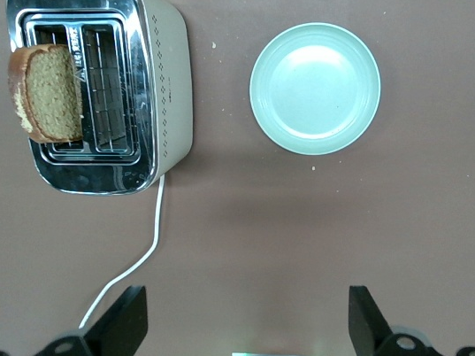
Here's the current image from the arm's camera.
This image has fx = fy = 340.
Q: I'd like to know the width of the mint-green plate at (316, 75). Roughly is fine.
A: 20 cm
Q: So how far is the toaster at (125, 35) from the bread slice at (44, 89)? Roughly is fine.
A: 10 cm
